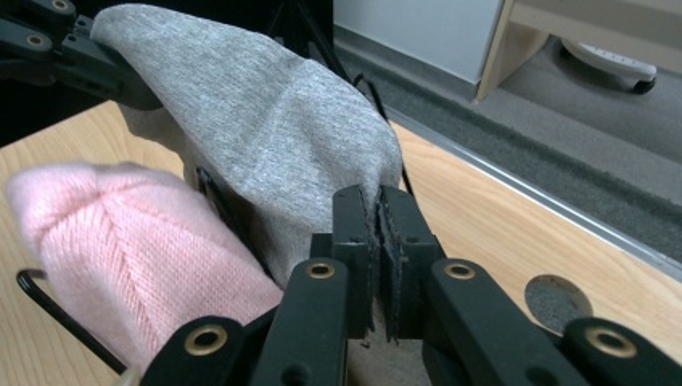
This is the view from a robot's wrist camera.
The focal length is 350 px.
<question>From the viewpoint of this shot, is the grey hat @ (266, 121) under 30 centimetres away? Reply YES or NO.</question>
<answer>YES</answer>
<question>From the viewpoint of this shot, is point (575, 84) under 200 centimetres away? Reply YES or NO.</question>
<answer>YES</answer>
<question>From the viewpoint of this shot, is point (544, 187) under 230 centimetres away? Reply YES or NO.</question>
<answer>YES</answer>
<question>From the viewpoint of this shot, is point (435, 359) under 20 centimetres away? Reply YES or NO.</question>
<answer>YES</answer>
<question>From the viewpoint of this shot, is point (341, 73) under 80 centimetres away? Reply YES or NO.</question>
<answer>NO</answer>
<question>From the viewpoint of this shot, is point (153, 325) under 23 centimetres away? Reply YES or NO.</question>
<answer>YES</answer>
